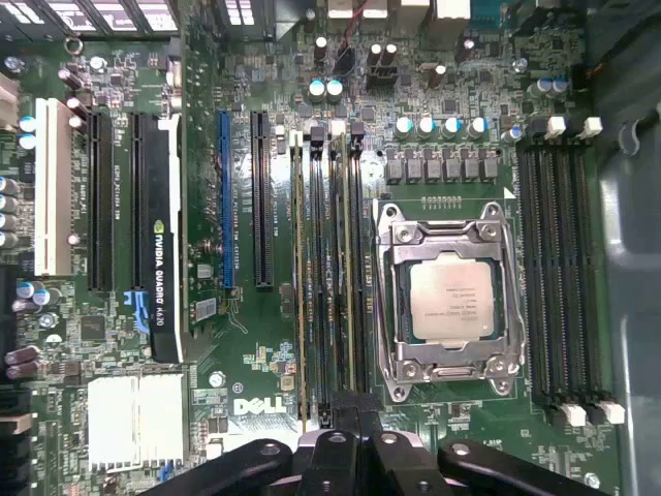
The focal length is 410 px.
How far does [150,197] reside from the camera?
0.143m

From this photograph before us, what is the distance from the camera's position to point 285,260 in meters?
0.213

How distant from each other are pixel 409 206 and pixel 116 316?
162 millimetres

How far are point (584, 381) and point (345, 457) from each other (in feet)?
0.579

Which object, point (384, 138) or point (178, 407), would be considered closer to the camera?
point (178, 407)

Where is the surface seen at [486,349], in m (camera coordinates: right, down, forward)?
(0.082, 0.049, 0.211)

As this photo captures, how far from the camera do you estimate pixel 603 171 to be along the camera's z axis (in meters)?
0.227

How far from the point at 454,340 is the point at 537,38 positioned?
177 millimetres

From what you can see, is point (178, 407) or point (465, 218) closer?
point (178, 407)

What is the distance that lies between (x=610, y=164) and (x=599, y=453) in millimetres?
157

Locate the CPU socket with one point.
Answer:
[451, 300]

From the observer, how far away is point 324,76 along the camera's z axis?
22.1cm

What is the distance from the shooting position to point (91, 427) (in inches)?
7.51

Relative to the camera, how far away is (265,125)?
8.41 inches

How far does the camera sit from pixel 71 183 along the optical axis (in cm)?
20.6

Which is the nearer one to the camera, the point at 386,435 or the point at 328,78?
the point at 386,435

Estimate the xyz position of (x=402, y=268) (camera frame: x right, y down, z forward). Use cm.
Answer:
(3.8, 0.7, 21.3)

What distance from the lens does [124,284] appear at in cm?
20.7

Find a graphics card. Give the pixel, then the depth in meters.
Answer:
(156, 249), 0.142 meters
